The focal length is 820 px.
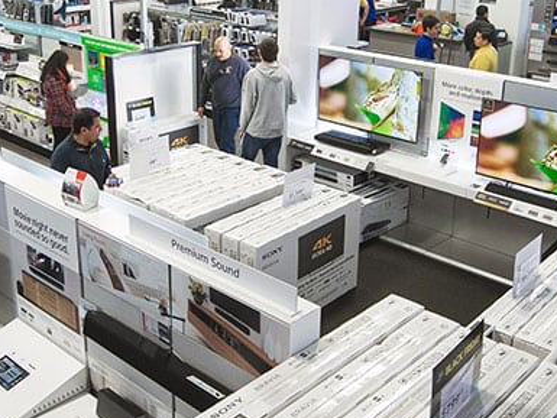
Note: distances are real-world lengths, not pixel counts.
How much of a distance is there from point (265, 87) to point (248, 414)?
4.42 m

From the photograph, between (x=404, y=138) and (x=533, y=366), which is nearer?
(x=533, y=366)

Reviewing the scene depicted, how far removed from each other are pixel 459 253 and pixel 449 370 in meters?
4.60

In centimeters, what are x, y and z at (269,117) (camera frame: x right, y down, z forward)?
(-7, -72, 648)

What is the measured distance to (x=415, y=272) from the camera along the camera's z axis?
6.33 meters

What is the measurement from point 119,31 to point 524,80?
4.79m

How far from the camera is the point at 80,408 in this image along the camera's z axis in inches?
128

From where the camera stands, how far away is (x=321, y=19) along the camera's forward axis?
266 inches

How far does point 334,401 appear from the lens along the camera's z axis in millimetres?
2326

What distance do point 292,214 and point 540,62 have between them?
5719 mm

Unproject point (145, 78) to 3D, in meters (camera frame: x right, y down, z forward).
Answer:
(-1.05, -1.02, 6.35)

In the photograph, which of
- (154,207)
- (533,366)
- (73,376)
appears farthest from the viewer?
(154,207)

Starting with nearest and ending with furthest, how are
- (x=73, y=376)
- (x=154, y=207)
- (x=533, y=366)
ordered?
1. (x=533, y=366)
2. (x=73, y=376)
3. (x=154, y=207)

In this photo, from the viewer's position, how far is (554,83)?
5462 mm

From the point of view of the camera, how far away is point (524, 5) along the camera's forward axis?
10.1m

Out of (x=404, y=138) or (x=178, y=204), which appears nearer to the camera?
(x=178, y=204)

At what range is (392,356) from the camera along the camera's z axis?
8.49ft

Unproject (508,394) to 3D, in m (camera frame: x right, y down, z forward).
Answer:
(0.63, 0.51, 2.35)

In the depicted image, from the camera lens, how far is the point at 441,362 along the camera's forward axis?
201cm

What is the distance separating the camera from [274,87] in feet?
21.0

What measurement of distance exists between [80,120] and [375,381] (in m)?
2.92

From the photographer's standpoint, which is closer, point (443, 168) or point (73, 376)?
point (73, 376)

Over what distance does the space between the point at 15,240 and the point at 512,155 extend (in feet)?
11.1
